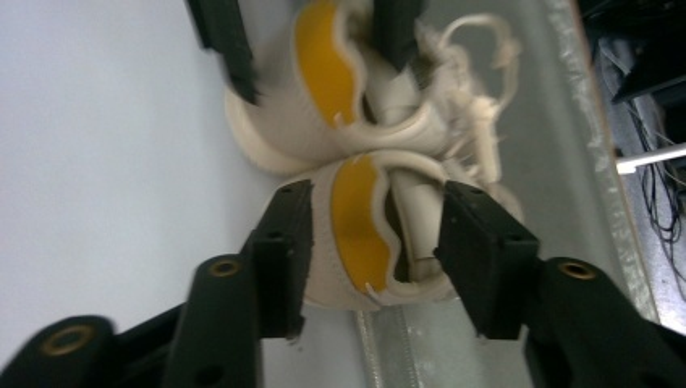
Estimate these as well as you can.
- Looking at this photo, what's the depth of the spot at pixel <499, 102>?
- 26.2 centimeters.
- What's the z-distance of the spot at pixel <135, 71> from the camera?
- Somewhere near 16.2 centimeters.
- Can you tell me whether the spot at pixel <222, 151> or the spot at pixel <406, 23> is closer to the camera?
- That would be the spot at pixel <406, 23>.
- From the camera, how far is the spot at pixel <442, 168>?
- About 12.9 centimeters from the camera.
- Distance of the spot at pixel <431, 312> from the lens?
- The camera is 20.3 centimeters from the spot at pixel <431, 312>.
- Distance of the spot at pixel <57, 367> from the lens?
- Depth: 4.7 centimeters.
